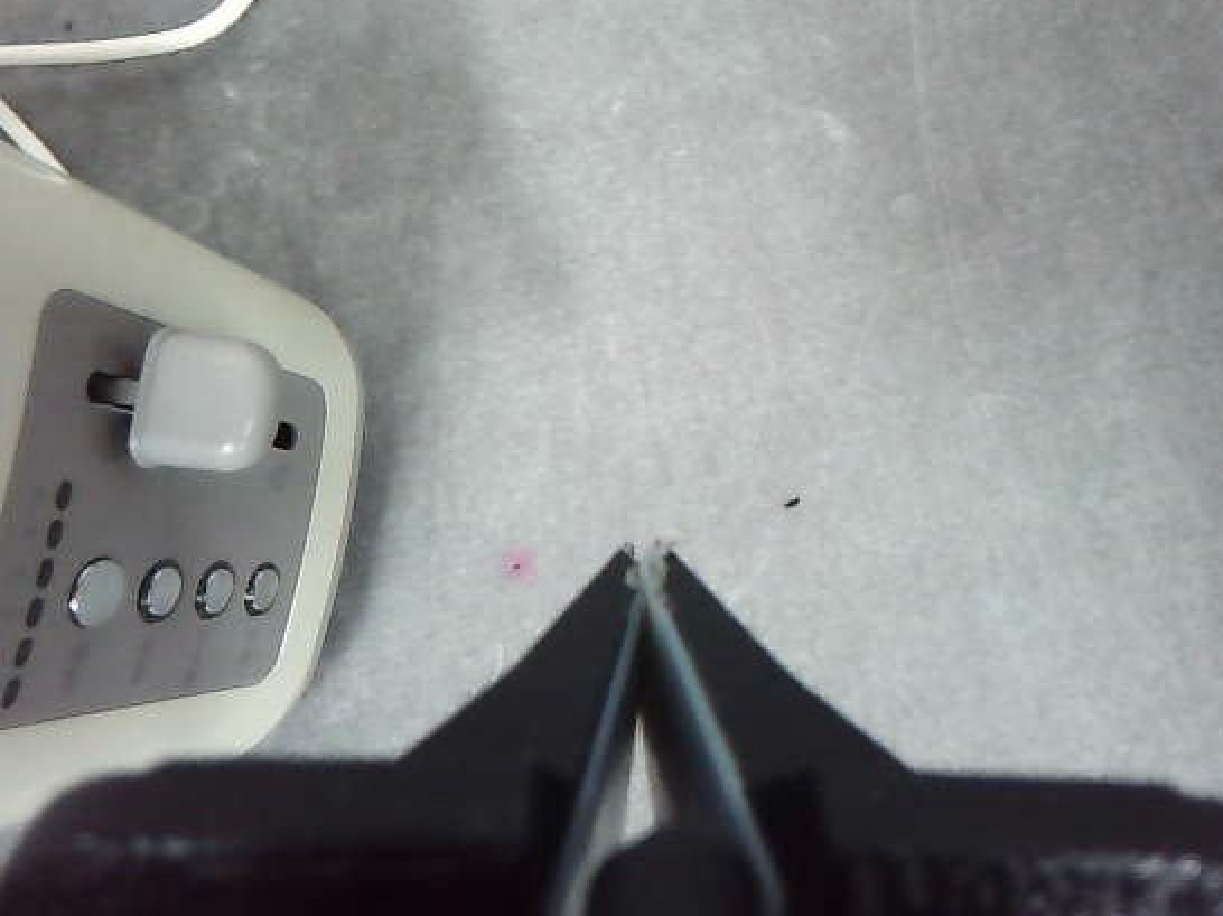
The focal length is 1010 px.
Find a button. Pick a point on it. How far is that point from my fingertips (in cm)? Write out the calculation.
Where the fingertips would meet: pixel (661, 570), depth ≈ 13.4 cm
Button: pixel (99, 585), depth ≈ 20.8 cm
Ahead = object depth - fingertip depth = 20.8 - 13.4 = 7.4 cm
Right of the fingertips ≈ -11.5 cm
Down from the fingertips ≈ 1.7 cm
Straight-line distance = √(ahead² + right² + down²) = √(7.4² + (-11.5)² + 1.7²) = 13.8 cm
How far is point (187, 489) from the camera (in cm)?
23.1
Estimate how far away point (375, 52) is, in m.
0.366
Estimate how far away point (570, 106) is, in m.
0.349
